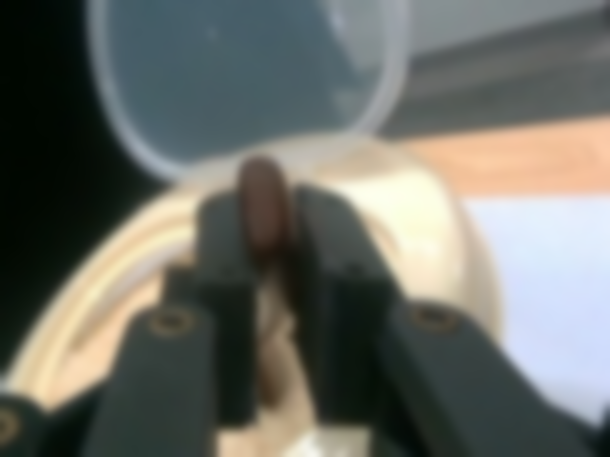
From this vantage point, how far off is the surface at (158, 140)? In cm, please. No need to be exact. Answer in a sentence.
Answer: The depth at the surface at (158, 140) is 27cm.
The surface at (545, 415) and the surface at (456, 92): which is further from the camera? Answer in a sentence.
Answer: Ranking the surface at (545, 415) and the surface at (456, 92) by depth, the farther comes out as the surface at (456, 92).
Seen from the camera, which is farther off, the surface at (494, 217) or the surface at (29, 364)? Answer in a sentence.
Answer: Of the surface at (494, 217) and the surface at (29, 364), the one sitting further away is the surface at (494, 217).
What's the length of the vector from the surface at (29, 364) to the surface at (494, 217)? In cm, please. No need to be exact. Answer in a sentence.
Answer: The vector from the surface at (29, 364) to the surface at (494, 217) has a length of 29cm.
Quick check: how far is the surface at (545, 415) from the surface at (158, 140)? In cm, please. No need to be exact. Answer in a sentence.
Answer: The straight-line distance between the surface at (545, 415) and the surface at (158, 140) is 24cm.
